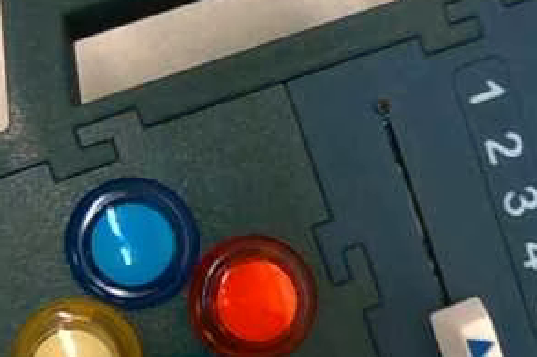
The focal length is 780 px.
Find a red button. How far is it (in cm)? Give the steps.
Position in the image: (255, 297)
Endpoints: (187, 300), (316, 300)
Size in pixels = 316 - 187 = 129 px
True size ~ 3.2 cm
Distance = focal length * true size / size in pixels = 780 * 3.2 / 129 = 19.3 cm
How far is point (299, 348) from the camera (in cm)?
20.4
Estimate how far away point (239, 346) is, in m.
0.197
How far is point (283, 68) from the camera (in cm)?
20.0
